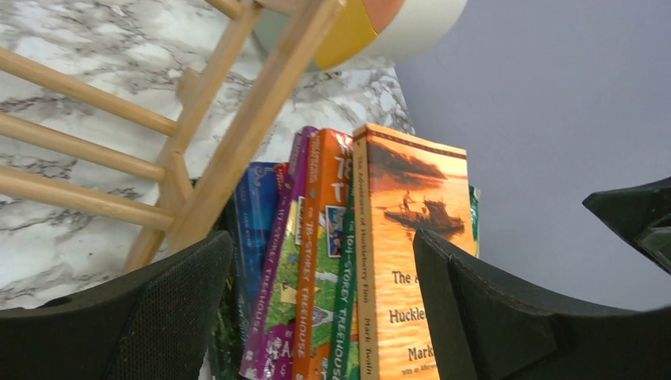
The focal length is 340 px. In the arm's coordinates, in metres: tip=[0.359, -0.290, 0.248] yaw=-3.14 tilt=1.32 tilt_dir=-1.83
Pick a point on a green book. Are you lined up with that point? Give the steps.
Green book: at (343, 355)
Where the gripper would land if it went straight down: (141, 277)
Error right in the picture ≈ 0.076 m
Error up in the picture ≈ -0.057 m
Picture right, in the arm's axes = (cos(yaw), sin(yaw)) = (cos(-3.14), sin(-3.14)) = (-1.000, -0.002)
Picture up, in the arm's axes = (-sin(yaw), cos(yaw)) = (0.002, -1.000)
Move = error right × picture right + error up × picture up = 0.076 × (-1.000, -0.002) + (-0.057) × (0.002, -1.000) = (-0.076, 0.057) m
Target = tip + move = (0.359, -0.290) + (-0.076, 0.057) = (0.283, -0.233) m
Distance to move = √((-0.076)² + 0.057²) = 0.095 m
Lined up (within 0.02 m)? 0.095 ≥ 0.02, so no
